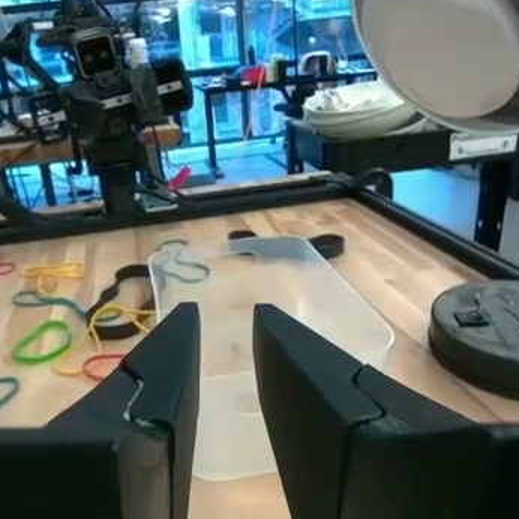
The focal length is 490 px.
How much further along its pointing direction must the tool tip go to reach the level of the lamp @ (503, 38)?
0.150 m

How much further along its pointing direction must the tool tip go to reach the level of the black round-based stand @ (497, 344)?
0.200 m

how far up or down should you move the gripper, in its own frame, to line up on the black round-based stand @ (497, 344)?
Down: 0.128 m

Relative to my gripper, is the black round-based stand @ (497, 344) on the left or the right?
Right

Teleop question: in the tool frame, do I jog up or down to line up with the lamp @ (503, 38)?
Up

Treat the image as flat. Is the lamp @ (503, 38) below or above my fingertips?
Above

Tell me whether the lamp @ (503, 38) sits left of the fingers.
No

